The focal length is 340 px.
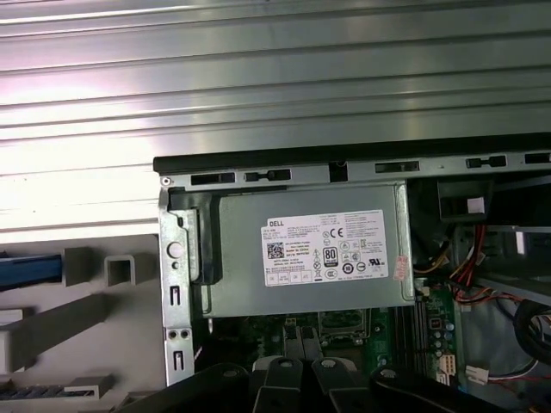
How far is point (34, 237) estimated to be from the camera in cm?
37.9

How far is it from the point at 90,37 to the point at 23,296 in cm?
30.1

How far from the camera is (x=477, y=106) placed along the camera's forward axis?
0.378 meters

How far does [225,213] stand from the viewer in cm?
21.5

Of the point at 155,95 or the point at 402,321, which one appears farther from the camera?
the point at 155,95

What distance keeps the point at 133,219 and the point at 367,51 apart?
32.3 cm

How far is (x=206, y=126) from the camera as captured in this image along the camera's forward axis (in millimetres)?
381

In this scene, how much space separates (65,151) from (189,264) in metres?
0.278

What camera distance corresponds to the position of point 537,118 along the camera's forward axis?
37.6cm

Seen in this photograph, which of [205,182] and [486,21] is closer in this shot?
[205,182]

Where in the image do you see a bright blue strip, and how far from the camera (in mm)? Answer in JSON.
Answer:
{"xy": [31, 268], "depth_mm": 296}

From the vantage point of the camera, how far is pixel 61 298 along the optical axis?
0.368 m

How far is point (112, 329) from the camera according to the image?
0.368m

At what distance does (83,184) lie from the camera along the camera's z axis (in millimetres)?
381

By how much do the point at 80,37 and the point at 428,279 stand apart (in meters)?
0.468

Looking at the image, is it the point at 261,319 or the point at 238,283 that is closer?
the point at 238,283

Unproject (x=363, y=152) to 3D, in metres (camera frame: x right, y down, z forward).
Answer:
(0.053, -0.035, 0.206)

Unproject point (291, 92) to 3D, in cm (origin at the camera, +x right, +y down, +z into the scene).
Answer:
(1.8, -13.3, 38.1)
